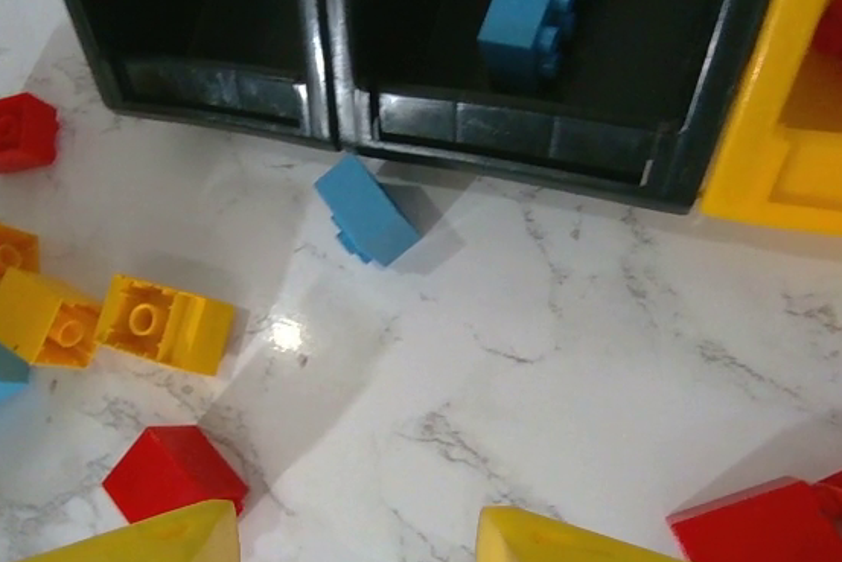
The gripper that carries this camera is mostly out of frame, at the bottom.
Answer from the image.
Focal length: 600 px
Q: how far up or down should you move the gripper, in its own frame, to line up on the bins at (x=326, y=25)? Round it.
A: 7 cm up
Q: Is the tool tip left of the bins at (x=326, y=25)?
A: no
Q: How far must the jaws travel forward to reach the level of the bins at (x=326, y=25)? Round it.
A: 14 cm
